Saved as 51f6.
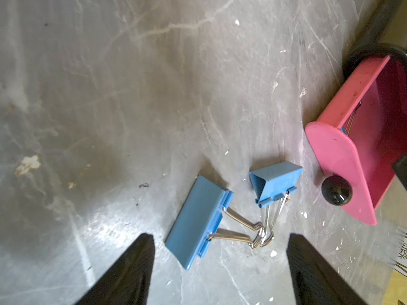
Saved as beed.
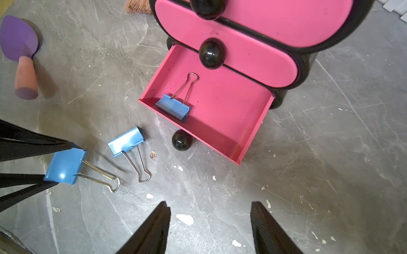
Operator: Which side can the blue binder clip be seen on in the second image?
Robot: left
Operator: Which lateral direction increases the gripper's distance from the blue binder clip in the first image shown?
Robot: left
